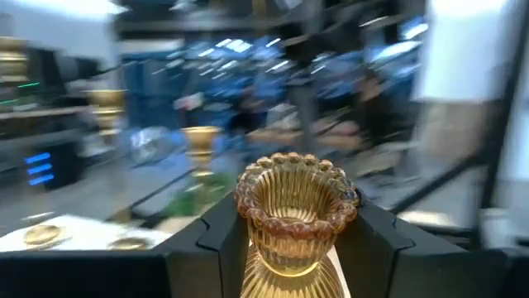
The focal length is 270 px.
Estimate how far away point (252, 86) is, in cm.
354.9
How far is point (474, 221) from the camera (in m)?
0.570
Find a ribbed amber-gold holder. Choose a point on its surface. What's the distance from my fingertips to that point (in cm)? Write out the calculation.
Where the fingertips would meet: pixel (291, 198), depth ≈ 11.0 cm
Ribbed amber-gold holder: pixel (296, 198), depth ≈ 10.6 cm
Forward = object depth - fingertip depth = 10.6 - 11.0 = -0.4 cm
Right of the fingertips ≈ 0.2 cm
Down from the fingertips ≈ -0.1 cm
Total distance = √(forward² + right² + down²) = √((-0.4)² + 0.2² + (-0.1)²) = 0.5 cm
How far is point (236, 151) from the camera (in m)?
3.724
